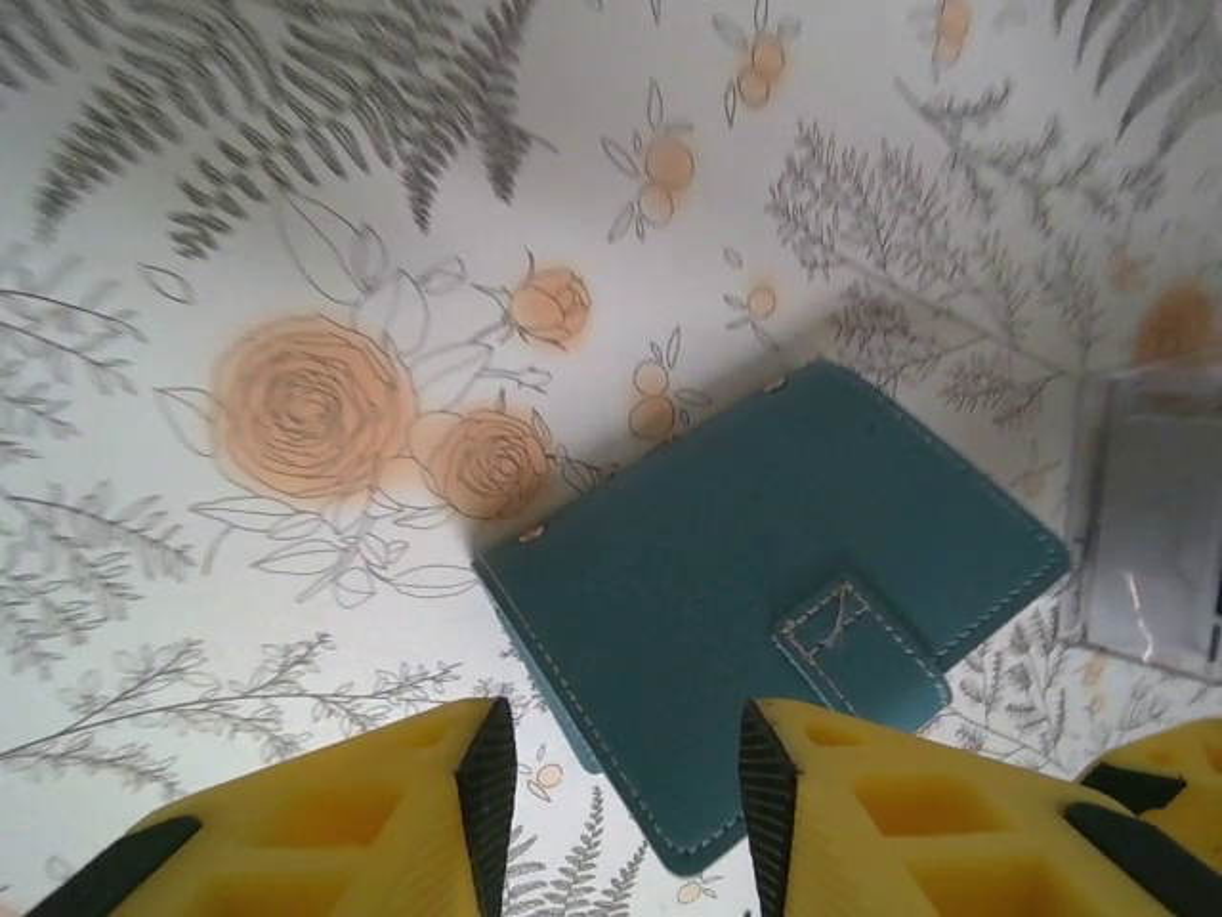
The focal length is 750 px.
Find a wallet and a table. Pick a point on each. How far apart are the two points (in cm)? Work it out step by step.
Wallet: at (764, 554), depth: about 16.0 cm
Table: at (231, 230), depth: about 14.5 cm
Offset in the image plane: about 12.5 cm
Depth offset = 16.0 - 14.5 = 1.5 cm
Total distance = sqrt(offset in the image plane^2 + depth offset^2) = sqrt(12.5^2 + 1.5^2) = 12.6 cm
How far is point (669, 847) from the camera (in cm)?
13.2
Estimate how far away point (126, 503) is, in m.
0.148
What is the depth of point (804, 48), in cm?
18.4
